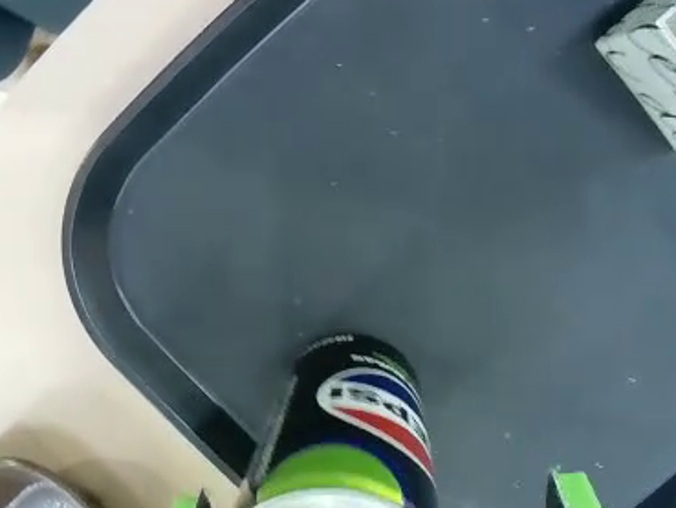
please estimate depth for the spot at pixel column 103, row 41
About 22.3 centimetres from the camera.
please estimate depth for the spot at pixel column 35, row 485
About 25.5 centimetres from the camera.
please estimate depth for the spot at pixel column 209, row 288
About 23.6 centimetres from the camera.
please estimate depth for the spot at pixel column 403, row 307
About 23.5 centimetres from the camera.
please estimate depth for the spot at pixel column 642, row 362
About 23.7 centimetres from the camera.
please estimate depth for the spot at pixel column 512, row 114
About 22.2 centimetres from the camera.
